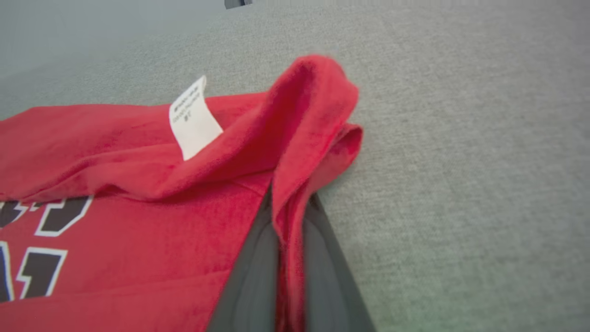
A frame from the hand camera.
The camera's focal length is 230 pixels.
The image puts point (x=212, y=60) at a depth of 176 millimeters.
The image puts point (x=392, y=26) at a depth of 163 millimeters.
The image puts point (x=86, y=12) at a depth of 499 millimeters.
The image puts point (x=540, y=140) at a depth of 95 millimeters.
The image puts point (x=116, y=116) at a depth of 121 millimeters.
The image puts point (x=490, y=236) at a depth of 80 millimeters.
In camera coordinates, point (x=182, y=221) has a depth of 97 millimeters.
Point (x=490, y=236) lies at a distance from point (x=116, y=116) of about 182 millimeters.
